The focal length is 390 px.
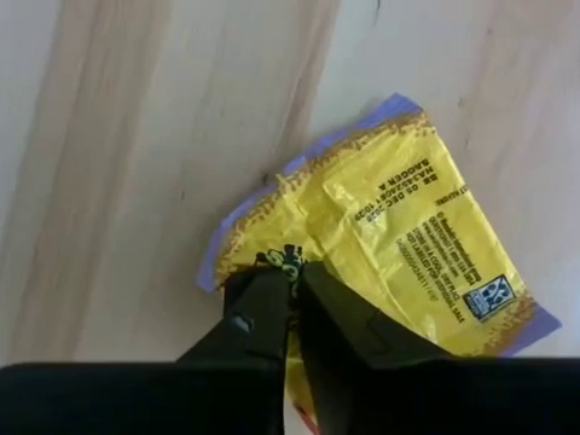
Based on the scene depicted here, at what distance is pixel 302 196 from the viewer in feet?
0.316

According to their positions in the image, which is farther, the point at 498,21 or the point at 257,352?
the point at 498,21

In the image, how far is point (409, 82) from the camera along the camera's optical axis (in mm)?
106

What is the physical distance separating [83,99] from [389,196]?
0.259 feet

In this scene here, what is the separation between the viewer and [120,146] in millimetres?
94

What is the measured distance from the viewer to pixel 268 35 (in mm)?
100

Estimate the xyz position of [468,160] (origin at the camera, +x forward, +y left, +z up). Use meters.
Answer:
(0.110, -0.048, 0.016)

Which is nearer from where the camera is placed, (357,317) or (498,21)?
(357,317)

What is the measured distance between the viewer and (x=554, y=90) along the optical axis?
0.372 ft

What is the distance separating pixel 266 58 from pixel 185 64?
0.020 metres

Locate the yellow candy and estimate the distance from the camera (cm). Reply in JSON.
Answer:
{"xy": [384, 260], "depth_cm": 10.1}

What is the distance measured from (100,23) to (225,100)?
0.117 feet

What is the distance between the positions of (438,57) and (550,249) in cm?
6.2

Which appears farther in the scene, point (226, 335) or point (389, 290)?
point (389, 290)

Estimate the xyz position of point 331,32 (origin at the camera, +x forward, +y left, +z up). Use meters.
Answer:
(0.103, -0.011, 0.048)

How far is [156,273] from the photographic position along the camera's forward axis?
0.097 m

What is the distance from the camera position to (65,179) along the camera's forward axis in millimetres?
92

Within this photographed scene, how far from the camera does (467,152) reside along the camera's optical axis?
110 mm
